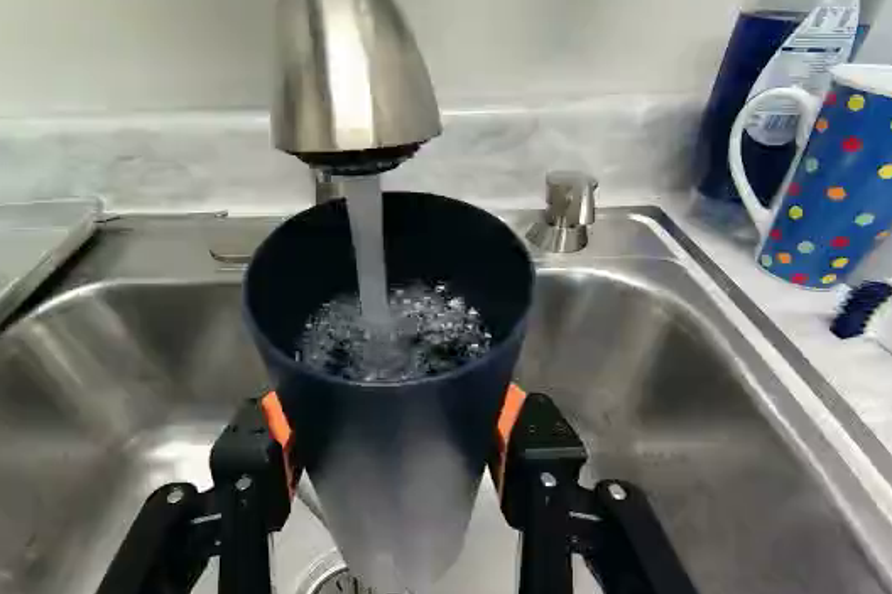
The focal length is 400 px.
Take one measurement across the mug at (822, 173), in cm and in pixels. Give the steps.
Physical span ≈ 13.9 cm
Edges: (822, 100), (822, 289)
Span in the image = 289 - 100 = 189 px
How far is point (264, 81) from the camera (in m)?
0.393
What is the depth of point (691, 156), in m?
0.406
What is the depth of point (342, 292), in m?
0.142
